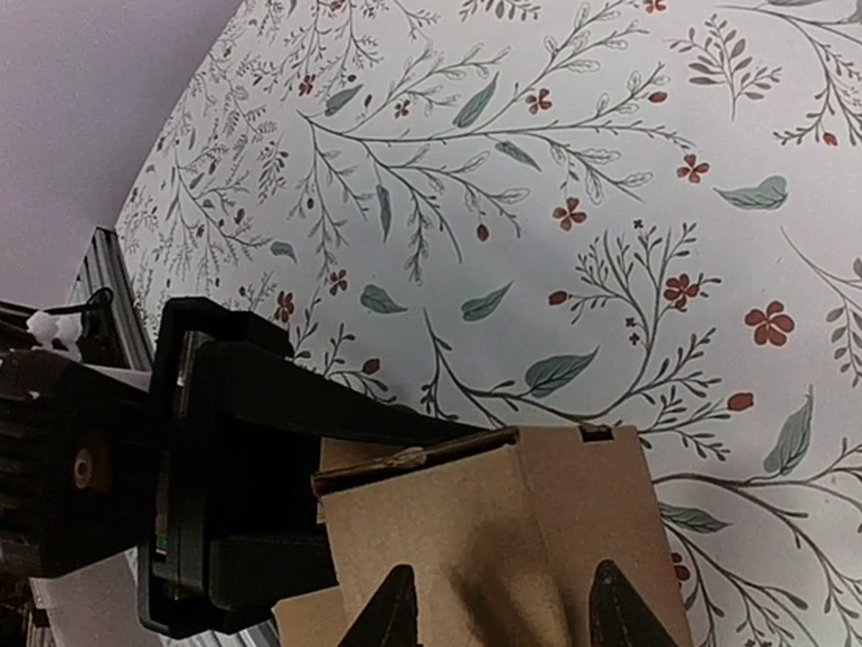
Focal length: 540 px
The three-part move needed to put the fingertips on the box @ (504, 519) is 1 mm right, 9 mm up and 10 mm forward.
